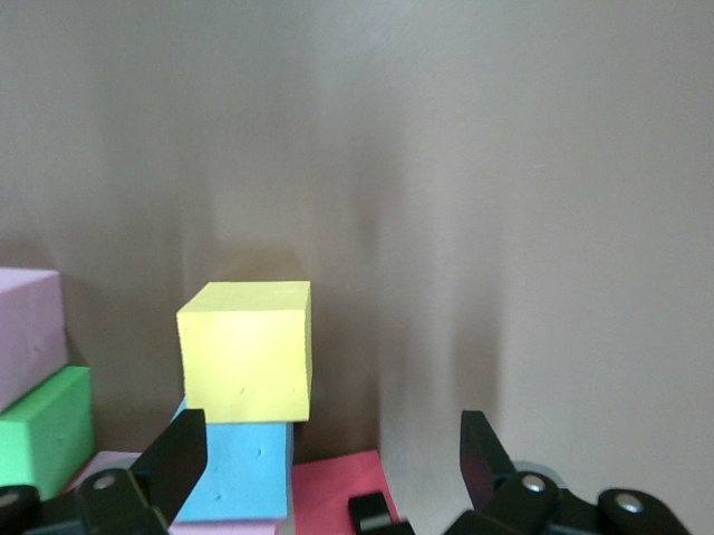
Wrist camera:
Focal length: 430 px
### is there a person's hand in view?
no, none visible

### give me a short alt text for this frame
Black gripper jaws in front of colourful stacked blocks against a plain grey surface.

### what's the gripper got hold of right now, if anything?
nothing, jaws look open

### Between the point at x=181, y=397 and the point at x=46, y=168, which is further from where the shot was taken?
The point at x=181, y=397.

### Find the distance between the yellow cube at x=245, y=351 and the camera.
20.8 cm.

